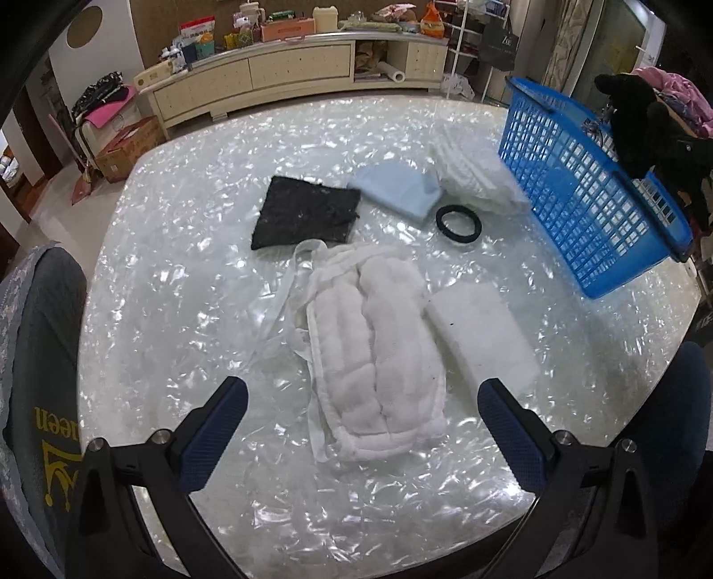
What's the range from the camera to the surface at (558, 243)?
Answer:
approximately 0.238 m
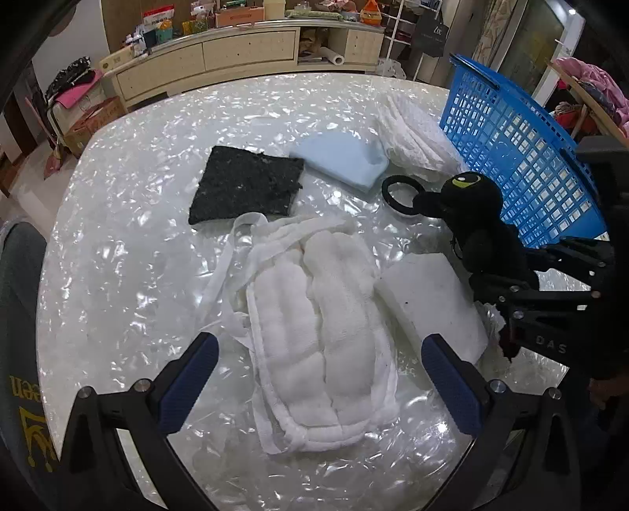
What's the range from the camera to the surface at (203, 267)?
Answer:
approximately 0.167 m
